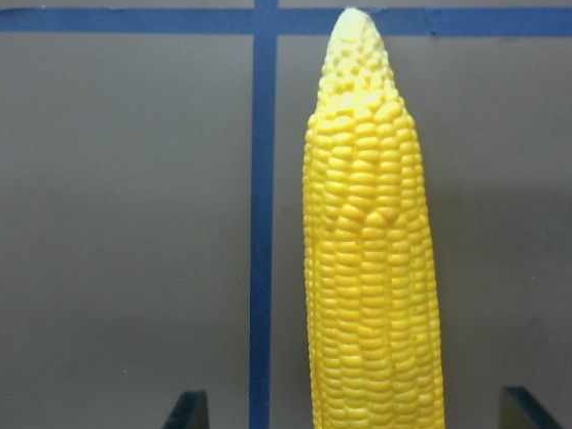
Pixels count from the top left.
1. Q: how far are the fingertips from the corn at (369,274)?
Distance is 4.4 centimeters.
